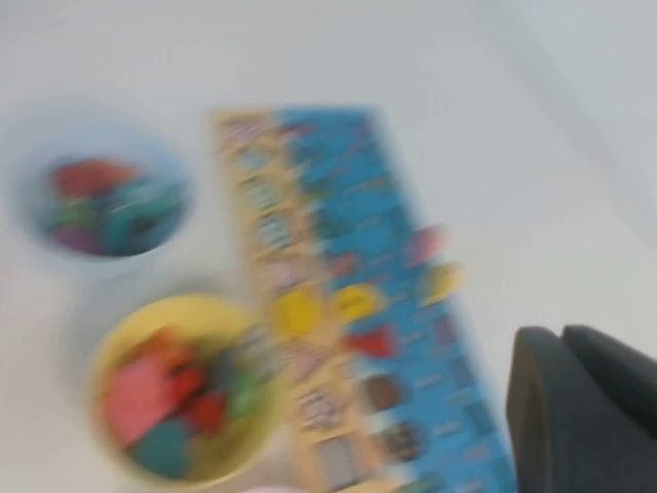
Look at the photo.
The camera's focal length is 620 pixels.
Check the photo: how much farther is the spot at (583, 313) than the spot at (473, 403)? 3.4 inches.
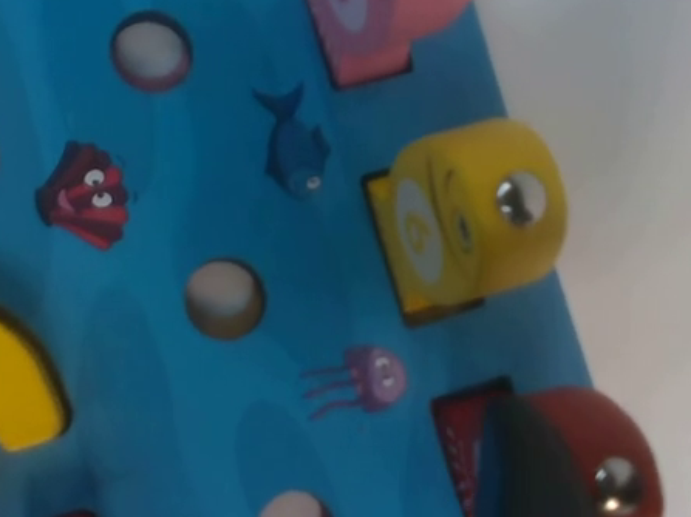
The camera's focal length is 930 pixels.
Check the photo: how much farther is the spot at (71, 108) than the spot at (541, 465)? 1.9 inches.
